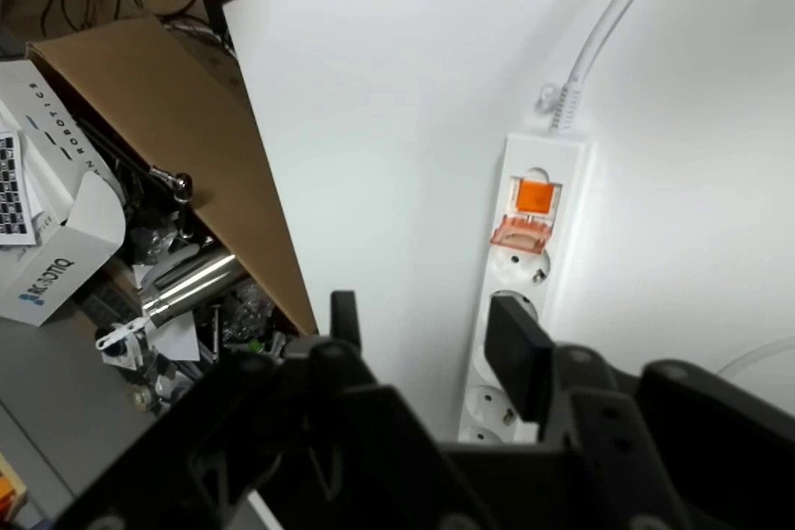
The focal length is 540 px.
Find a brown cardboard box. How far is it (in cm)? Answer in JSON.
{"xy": [122, 72], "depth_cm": 106.5}
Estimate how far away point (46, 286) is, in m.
1.12
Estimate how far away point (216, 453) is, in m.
0.09
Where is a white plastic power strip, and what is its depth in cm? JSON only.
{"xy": [545, 159], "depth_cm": 34.0}
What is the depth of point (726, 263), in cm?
34.0
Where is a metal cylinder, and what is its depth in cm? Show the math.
Pixel: (204, 277)
Opposite edges: (179, 263), (201, 303)
Size in pixels = √((201 - 179)² + (303 - 263)²) = 46 px
Physical size ≈ 8.4 cm
Depth = focal length × physical size / size in pixels = 540 × 8.4 / 46 = 98.6 cm
